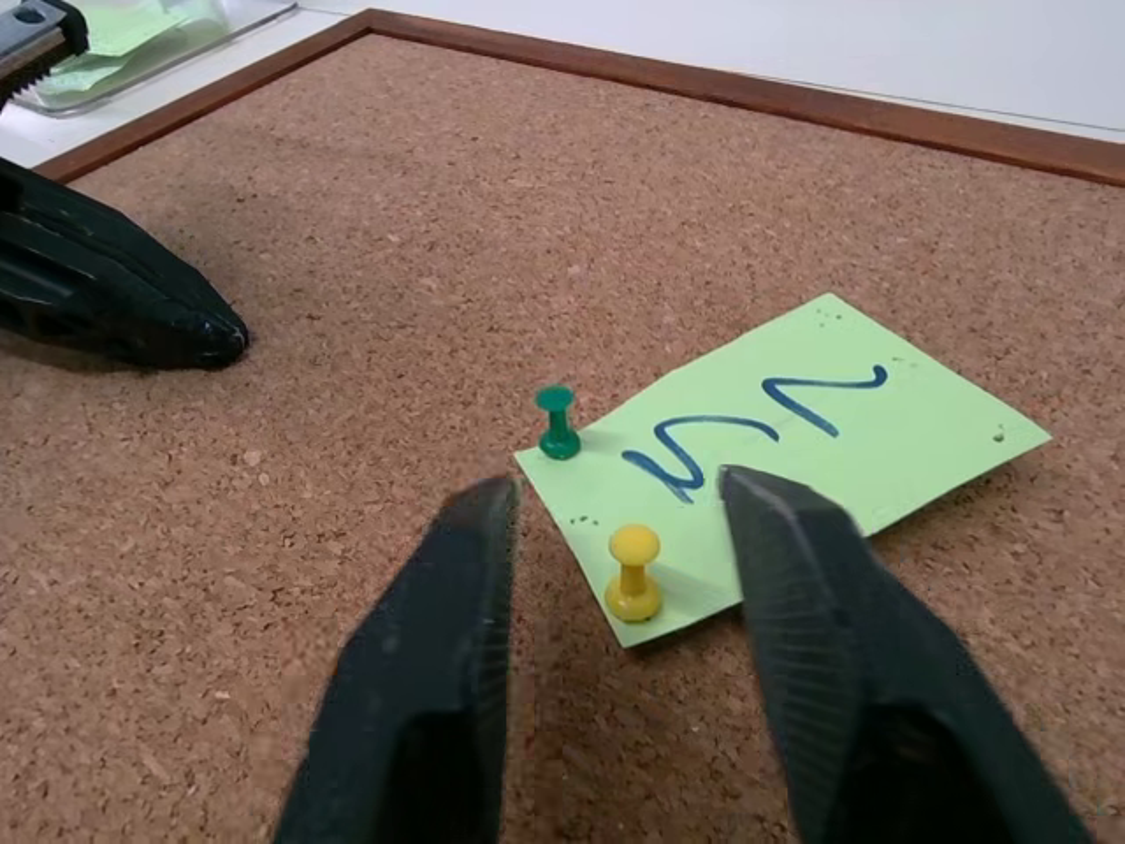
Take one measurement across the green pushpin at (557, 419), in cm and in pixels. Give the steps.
Actual size ~ 1.4 cm
Opposite edges: (555, 385), (561, 459)
Size in pixels = sqrt((561 - 555)**2 + (459 - 385)**2) = 74 px
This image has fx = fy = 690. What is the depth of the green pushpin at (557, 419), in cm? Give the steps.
Distance from the camera = focal length * actual size / size in pixels = 690 * 1.4 / 74 = 13.1 cm
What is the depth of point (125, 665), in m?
0.113
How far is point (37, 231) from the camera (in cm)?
14.6
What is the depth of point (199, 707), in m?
0.107
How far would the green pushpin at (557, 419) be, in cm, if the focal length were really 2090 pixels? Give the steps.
Distance from the camera = focal length * actual size / size in pixels = 2090 * 1.4 / 74 = 39.5 cm
